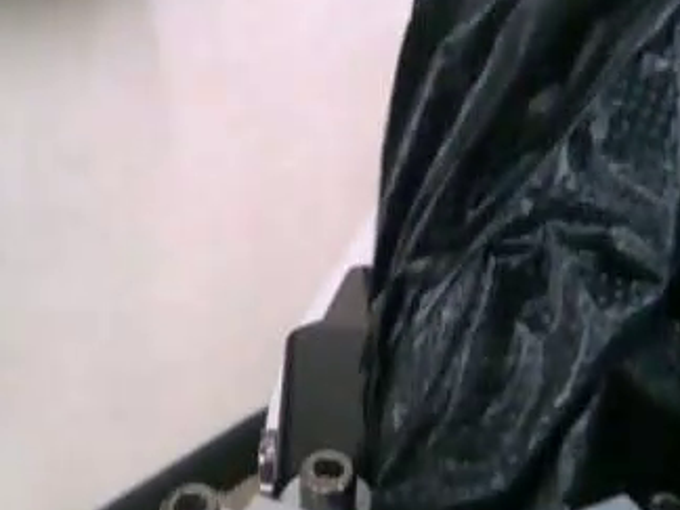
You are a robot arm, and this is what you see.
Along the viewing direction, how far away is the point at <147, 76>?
approximately 47.3 centimeters
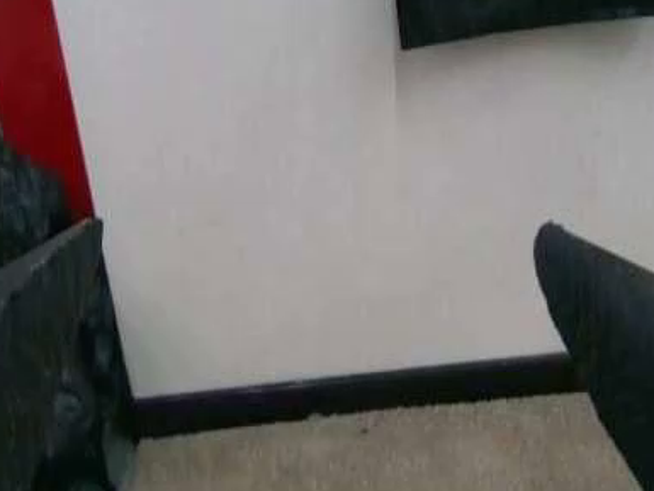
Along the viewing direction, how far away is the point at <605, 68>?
approximately 68.2 centimeters
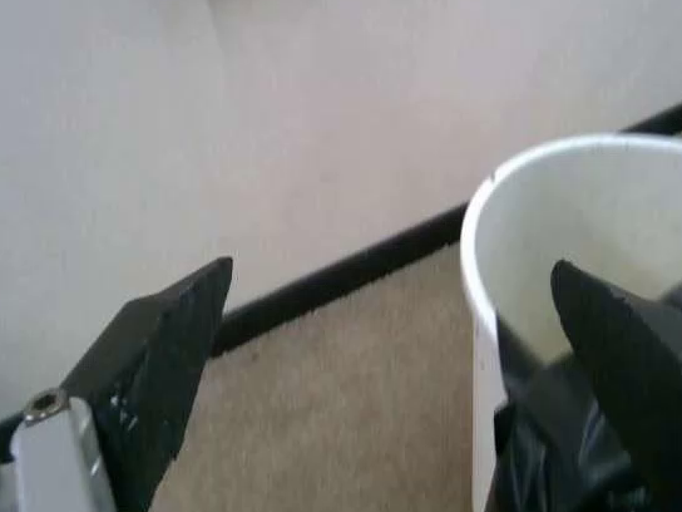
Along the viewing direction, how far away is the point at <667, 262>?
approximately 35.4 centimeters
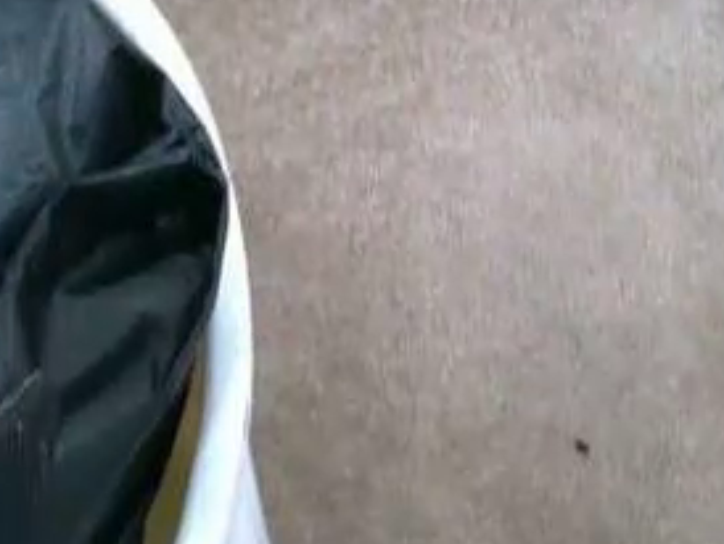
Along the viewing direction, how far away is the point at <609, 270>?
approximately 51.3 centimeters
